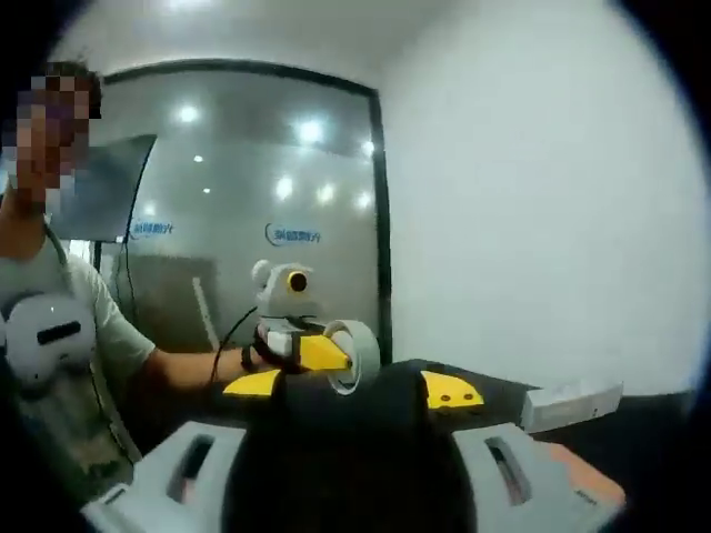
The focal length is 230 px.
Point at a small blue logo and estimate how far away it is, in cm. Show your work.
Pixel: (280, 235)
Opposite edges: (266, 233), (318, 243)
Apparent size = sqrt((318 - 266)^2 + (243 - 233)^2) = 53 px
True size ≈ 23.0 cm
Depth = focal length * true size / apparent size = 230 * 23.0 / 53 = 99.8 cm
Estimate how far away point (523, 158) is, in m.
0.50
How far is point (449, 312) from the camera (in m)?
0.78
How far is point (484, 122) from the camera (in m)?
0.61
